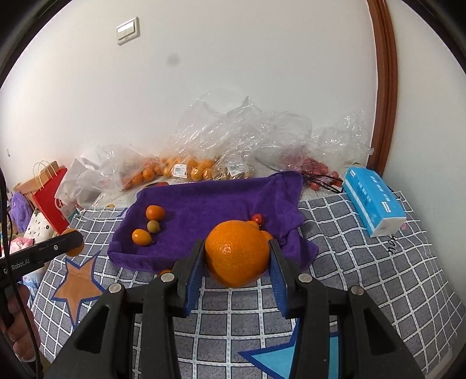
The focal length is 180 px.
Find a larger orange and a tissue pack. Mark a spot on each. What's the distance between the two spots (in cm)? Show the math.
Larger orange: pixel (236, 254), depth ≈ 9.4 cm
Tissue pack: pixel (374, 201), depth ≈ 25.8 cm
Gap across the image ≈ 25.4 cm
Depth gap = 25.8 − 9.4 = 16.4 cm
Total distance = √(gap across the image² + depth gap²) = √(25.4² + 16.4²) = 30.2 cm
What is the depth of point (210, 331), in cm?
18.7
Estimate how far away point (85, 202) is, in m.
0.52
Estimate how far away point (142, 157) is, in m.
0.48
